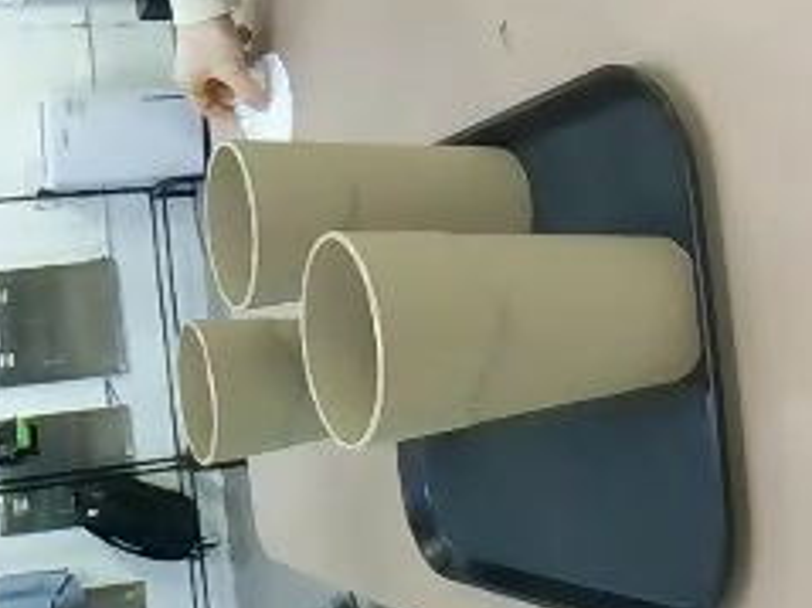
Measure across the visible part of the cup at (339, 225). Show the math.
Real size ≈ 17.0 cm
Edge pixels: (205, 225), (528, 225)
Size in the image = 528 − 205 = 323 px
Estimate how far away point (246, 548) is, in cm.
444.8
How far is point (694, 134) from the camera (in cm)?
49.9
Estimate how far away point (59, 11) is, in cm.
433.9
